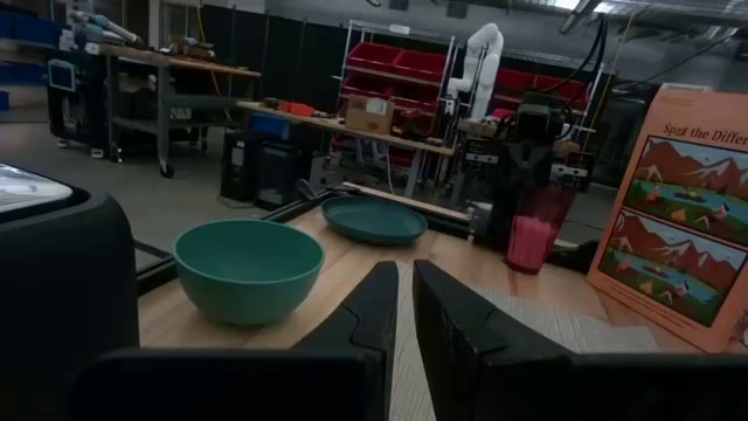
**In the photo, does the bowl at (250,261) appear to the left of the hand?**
yes

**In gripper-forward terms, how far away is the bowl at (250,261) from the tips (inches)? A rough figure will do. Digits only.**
12

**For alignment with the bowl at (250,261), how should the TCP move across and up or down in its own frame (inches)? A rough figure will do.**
left: 6, then down: 6

